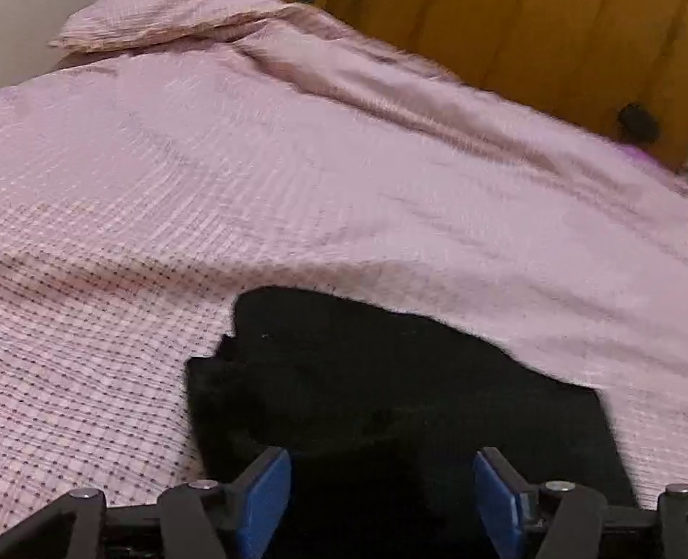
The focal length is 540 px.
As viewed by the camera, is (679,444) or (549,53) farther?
(549,53)

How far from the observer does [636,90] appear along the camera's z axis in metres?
2.46

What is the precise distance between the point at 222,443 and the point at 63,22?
239.4 cm

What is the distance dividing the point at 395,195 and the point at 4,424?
0.44m

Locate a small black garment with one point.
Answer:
(383, 386)

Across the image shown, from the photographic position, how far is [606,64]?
95.40 inches

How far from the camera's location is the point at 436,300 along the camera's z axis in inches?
16.16

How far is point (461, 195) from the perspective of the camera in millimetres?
640

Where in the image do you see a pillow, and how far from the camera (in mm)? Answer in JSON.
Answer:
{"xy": [164, 15], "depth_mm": 840}

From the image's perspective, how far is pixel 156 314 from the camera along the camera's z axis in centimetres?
31.8

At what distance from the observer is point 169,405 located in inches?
10.40

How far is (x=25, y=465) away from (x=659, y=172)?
1.35m

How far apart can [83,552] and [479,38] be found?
9.228 feet

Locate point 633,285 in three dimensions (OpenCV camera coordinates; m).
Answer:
(0.339, 0.001, 0.577)

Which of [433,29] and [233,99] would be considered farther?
[433,29]

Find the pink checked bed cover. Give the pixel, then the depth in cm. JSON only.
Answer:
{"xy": [92, 240], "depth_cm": 34.0}

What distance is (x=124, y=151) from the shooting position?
1.620 ft

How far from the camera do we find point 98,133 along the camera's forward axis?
1.699 feet

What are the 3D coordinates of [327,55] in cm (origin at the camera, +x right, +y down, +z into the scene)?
(-3.3, -39.3, 89.9)

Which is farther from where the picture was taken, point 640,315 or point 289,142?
point 289,142
